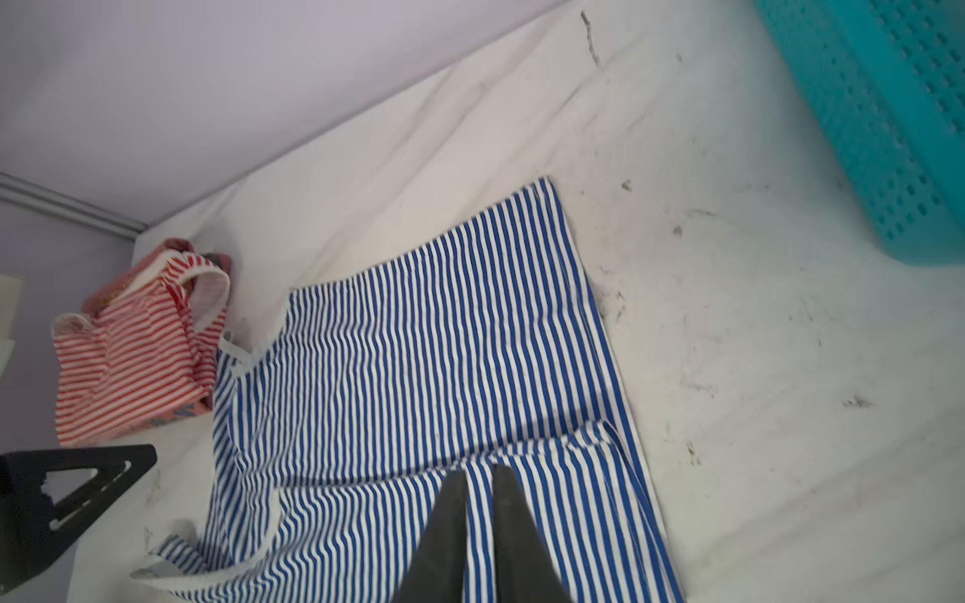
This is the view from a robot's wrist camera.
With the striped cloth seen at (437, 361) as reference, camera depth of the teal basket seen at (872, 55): closer.
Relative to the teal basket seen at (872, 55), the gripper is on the left.
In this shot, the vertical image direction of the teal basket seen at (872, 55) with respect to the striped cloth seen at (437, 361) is up.
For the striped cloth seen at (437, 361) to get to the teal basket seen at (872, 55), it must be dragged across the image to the right.
